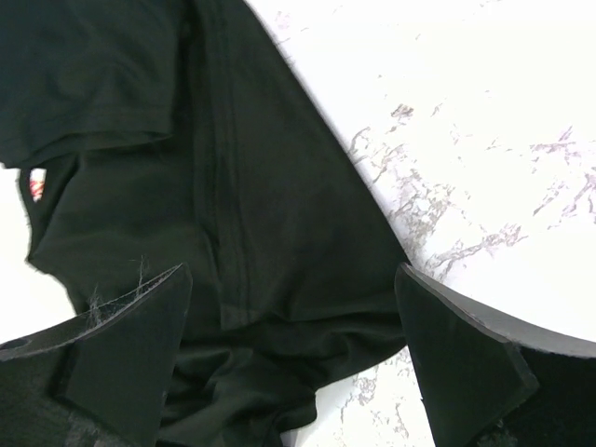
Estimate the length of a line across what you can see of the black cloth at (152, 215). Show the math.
Physical size ~ 21.0 cm
Edge pixels: (58, 278), (316, 109)
Size in pixels = sqrt((316 - 58)**2 + (278 - 109)**2) = 308 px
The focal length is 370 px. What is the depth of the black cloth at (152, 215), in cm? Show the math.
Depth = focal length * physical size / size in pixels = 370 * 21.0 / 308 = 25.2 cm
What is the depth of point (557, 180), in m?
0.208
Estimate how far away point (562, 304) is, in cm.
21.1
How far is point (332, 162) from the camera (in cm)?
22.7
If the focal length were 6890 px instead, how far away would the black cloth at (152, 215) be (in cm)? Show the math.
Depth = focal length * physical size / size in pixels = 6890 * 21.0 / 308 = 469.8 cm
